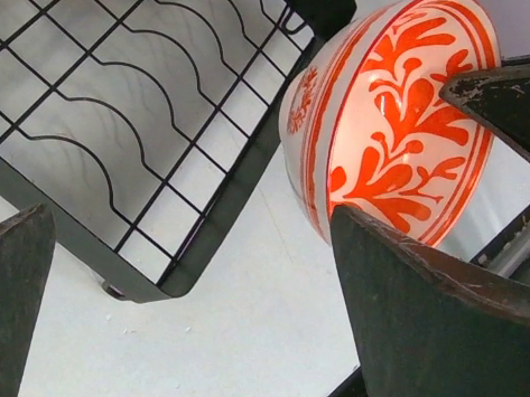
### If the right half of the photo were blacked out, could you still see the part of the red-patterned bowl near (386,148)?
no

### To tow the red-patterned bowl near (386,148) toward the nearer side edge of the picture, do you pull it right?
yes

